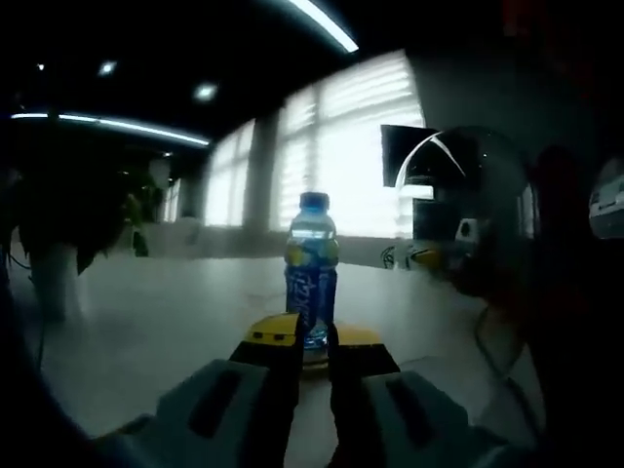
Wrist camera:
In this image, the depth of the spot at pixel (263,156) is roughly 2.8 m.
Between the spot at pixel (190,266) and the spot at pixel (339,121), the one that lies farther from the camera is the spot at pixel (339,121).
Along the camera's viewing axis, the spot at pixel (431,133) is 1.0 m out.
